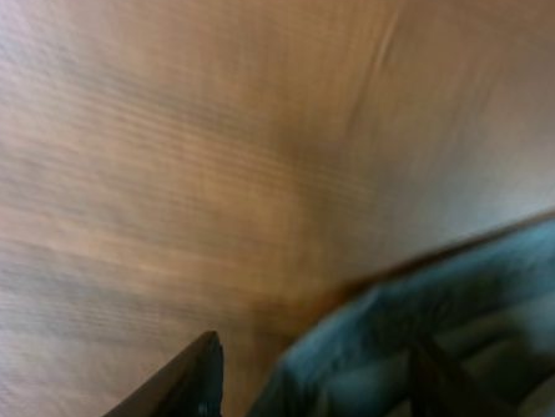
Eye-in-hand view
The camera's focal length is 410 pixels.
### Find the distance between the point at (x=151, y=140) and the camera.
4.4 inches.

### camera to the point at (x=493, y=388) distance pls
5.8 inches.

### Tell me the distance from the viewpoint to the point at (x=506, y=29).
4.7 inches.

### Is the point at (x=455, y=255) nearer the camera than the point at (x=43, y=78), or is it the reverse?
The point at (x=43, y=78).

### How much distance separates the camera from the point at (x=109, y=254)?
4.6 inches.

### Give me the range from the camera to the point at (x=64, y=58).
4.1 inches.

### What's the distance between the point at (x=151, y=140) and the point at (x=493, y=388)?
5.9 inches.

